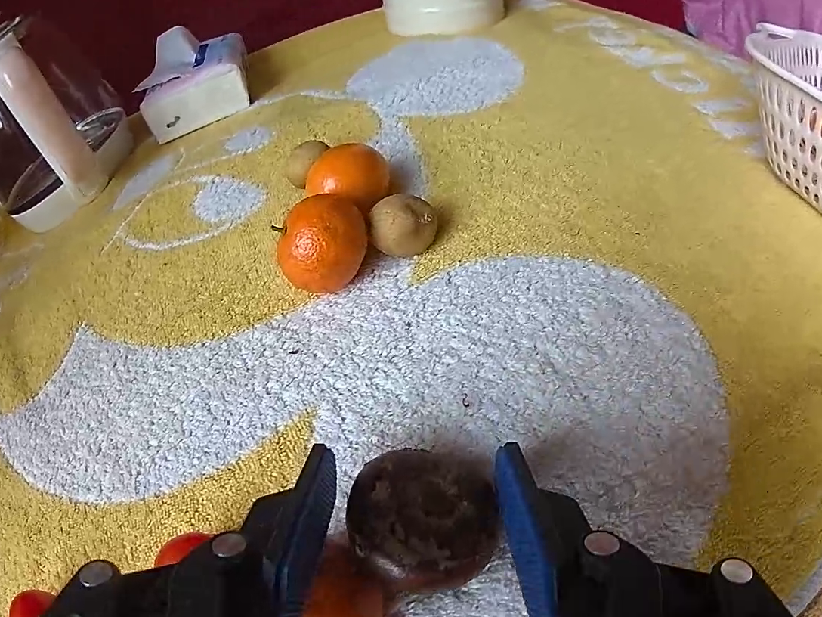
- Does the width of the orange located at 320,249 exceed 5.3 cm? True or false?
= False.
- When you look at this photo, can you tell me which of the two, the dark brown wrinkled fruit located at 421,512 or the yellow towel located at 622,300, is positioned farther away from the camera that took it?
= yellow towel
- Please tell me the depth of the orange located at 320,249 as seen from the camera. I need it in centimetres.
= 17.0
